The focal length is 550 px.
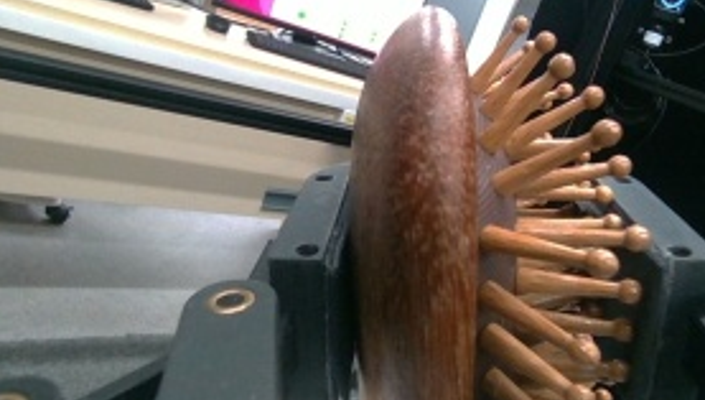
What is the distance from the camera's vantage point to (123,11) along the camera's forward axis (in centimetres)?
130.1

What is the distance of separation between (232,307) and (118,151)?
4.363ft

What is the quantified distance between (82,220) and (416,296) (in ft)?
6.46

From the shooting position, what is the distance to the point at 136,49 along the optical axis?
114.7 centimetres

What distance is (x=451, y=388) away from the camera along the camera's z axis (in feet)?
0.24

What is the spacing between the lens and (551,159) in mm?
93

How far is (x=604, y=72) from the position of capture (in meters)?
1.29

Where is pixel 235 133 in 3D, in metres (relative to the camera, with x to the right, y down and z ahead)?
(-0.279, -0.162, 1.372)

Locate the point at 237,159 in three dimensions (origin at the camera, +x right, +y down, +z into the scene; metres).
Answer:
(-0.281, -0.104, 1.417)

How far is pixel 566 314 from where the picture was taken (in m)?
0.09

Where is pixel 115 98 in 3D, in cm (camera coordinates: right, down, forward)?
(-37.6, -16.5, 92.1)

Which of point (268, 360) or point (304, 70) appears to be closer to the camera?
point (268, 360)

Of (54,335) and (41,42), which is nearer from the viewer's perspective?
(41,42)

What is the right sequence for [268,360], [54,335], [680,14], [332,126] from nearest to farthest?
1. [268,360]
2. [332,126]
3. [680,14]
4. [54,335]

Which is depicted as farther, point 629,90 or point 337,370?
point 629,90

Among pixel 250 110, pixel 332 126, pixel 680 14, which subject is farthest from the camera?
pixel 680 14

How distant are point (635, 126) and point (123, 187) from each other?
4.140ft

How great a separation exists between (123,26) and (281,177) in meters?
0.52

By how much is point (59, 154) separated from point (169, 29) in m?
0.36

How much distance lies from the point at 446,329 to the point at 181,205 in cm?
143.1

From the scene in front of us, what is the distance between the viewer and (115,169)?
4.336 ft

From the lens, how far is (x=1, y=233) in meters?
1.67

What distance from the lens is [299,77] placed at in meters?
1.36
